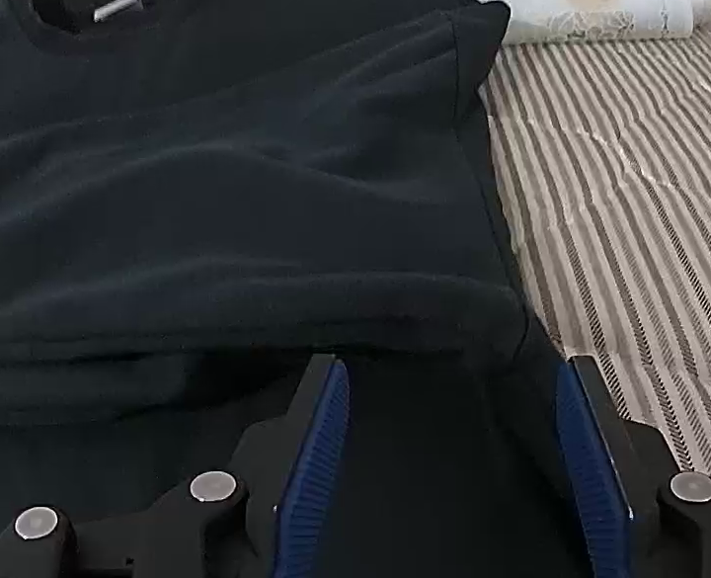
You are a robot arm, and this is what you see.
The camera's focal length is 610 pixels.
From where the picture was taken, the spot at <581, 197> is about 276 mm away.
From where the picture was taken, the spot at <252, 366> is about 215 mm away.
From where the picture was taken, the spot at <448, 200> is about 252 mm away.
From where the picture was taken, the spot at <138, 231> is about 233 mm away.
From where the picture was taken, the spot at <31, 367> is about 218 mm away.
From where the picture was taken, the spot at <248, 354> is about 209 mm away.
